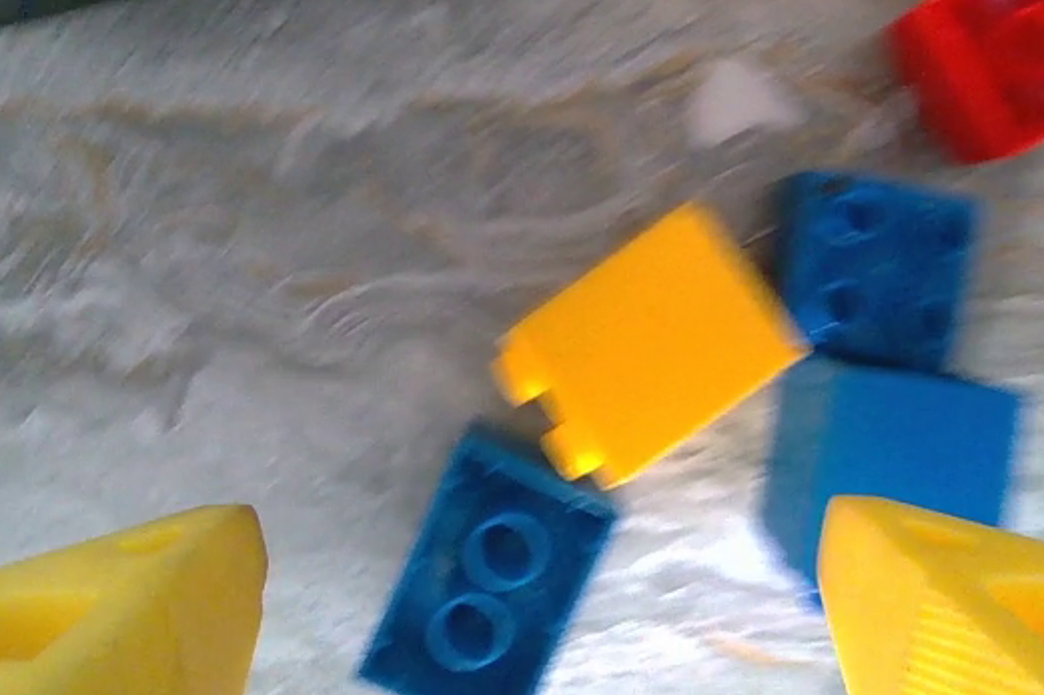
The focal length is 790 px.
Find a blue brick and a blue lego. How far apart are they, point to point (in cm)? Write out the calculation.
Blue brick: pixel (513, 537), depth ~ 14.3 cm
Blue lego: pixel (874, 253), depth ~ 13.9 cm
Difference in the image plane ~ 8.2 cm
Depth difference = 14.3 - 13.9 = 0.4 cm
Total distance = sqrt(difference in the image plane**2 + depth difference**2) = sqrt(8.2**2 + 0.4**2) = 8.2 cm
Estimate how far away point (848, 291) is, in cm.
13.7
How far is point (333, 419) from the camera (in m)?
0.16
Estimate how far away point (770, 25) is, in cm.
16.0
